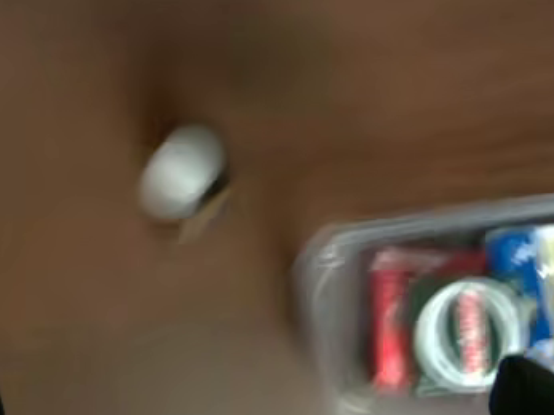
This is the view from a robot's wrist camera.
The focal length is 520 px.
Left or right: which way must the jaws travel to line up with the white-capped bottle @ [182, 173]?
=> Left, judging by the image.
how far ahead of the gripper tips is the white-capped bottle @ [182, 173] along its axis
=> 164 millimetres more.
